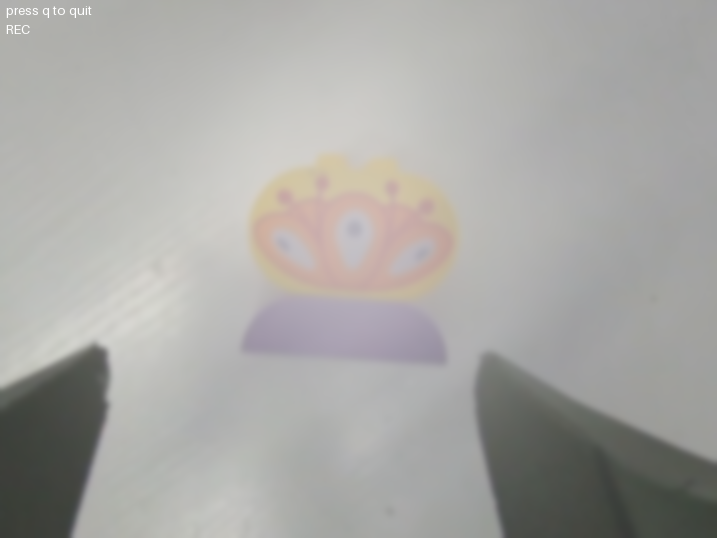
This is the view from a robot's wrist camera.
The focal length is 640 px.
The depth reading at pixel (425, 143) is 22.2 cm.
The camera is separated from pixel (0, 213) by 21.0 cm.
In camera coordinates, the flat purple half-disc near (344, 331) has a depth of 19.3 cm.
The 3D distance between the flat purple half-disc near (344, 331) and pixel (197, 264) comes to 6.1 cm.
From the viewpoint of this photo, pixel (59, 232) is 21.3 cm away.
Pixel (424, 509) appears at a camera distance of 23.1 cm.
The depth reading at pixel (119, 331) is 21.7 cm.
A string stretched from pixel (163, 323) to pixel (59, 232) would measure 4.8 cm.
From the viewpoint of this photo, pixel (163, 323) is 21.8 cm away.
